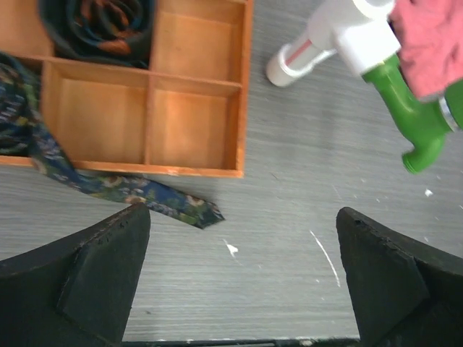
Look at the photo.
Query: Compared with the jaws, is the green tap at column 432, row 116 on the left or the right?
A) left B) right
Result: B
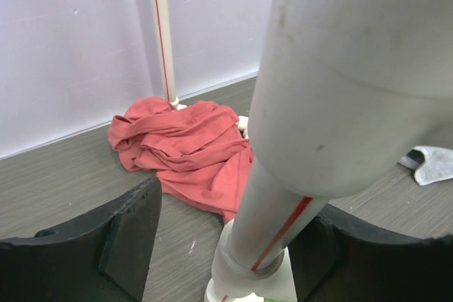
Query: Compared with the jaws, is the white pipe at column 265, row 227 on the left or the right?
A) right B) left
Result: A
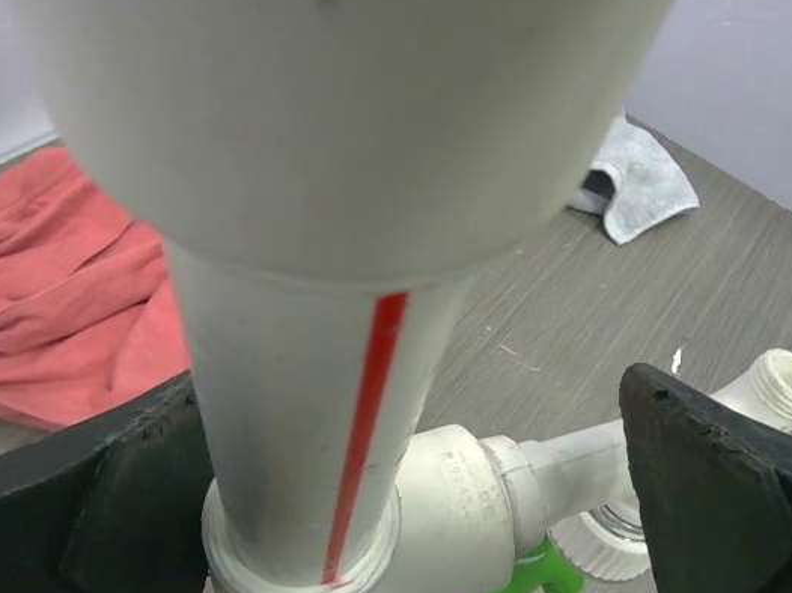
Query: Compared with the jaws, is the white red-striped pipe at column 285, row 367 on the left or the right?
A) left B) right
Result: A
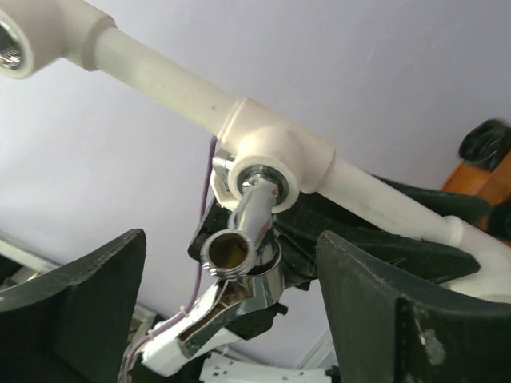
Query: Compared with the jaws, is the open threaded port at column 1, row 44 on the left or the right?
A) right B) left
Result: B
